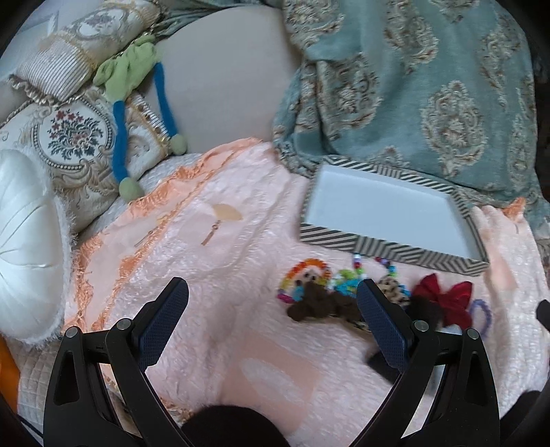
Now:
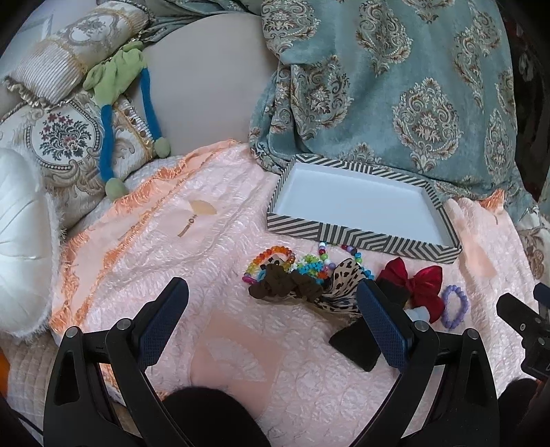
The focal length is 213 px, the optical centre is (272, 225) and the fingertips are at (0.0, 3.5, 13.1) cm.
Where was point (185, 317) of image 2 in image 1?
[215, 338]
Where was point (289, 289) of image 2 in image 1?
[330, 310]
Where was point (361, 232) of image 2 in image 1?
[397, 245]
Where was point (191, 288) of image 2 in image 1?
[222, 306]
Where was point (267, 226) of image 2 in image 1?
[299, 236]
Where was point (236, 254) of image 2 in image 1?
[269, 268]
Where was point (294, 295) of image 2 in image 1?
[333, 314]
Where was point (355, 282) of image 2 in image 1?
[394, 301]
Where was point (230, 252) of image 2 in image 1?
[263, 266]
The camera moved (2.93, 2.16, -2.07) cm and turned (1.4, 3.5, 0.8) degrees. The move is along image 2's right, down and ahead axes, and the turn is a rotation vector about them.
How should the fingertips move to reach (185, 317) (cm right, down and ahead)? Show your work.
In image 1: (215, 338)
Lens distortion: too large to triangulate
Depth ≈ 21.8 cm
Right of the camera ≈ -10.2 cm
Down from the camera ≈ 10.8 cm
From the fingertips = (right, down, depth) - fingertips = (-10.2, 10.8, 21.8) - (0.0, 3.5, 13.1) = (-10.2, 7.3, 8.7) cm
Between the fingers? no
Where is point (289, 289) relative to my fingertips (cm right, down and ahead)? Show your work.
In image 1: (330, 310)
Lens distortion: too large to triangulate
Depth ≈ 21.1 cm
Right of the camera ≈ 1.7 cm
Down from the camera ≈ 6.6 cm
From the fingertips = (right, down, depth) - fingertips = (1.7, 6.6, 21.1) - (0.0, 3.5, 13.1) = (1.7, 3.1, 8.0) cm
Between the fingers? no
